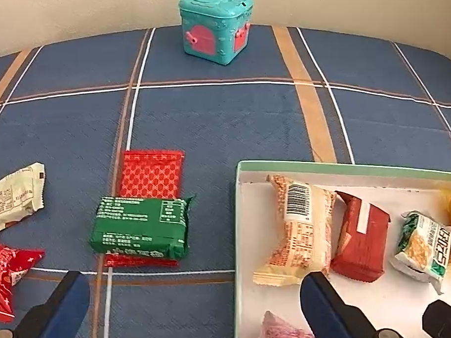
Is the green packet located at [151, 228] narrow enough to fit between gripper fingers that open to 60mm?
[A] Yes
[B] No
[A]
Is it left or right that the green packet needs to move in order to be horizontally centred in the image?
[A] right
[B] left
[A]
